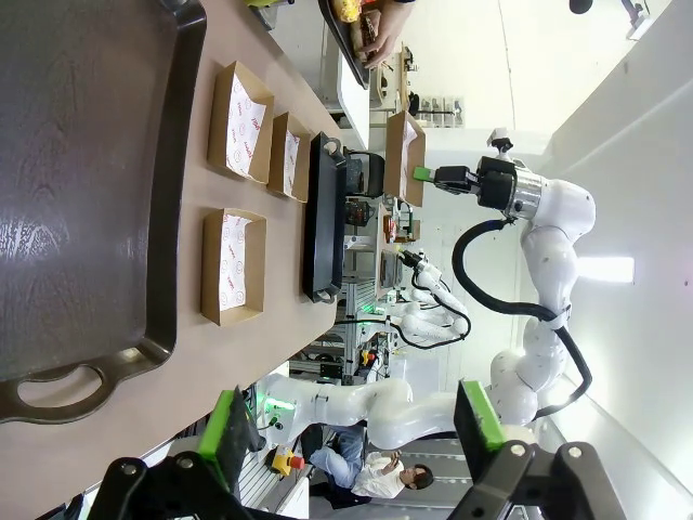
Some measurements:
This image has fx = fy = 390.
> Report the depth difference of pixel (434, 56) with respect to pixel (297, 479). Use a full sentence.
How much farther pixel (434, 56) is than pixel (297, 479) from the camera: 3.18 m.
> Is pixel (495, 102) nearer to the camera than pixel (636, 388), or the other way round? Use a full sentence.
When pixel (636, 388) and pixel (495, 102) are compared by distance to the camera, the closer is pixel (636, 388).
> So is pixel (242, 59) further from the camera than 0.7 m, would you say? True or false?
false
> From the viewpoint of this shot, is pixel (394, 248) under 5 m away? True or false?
true
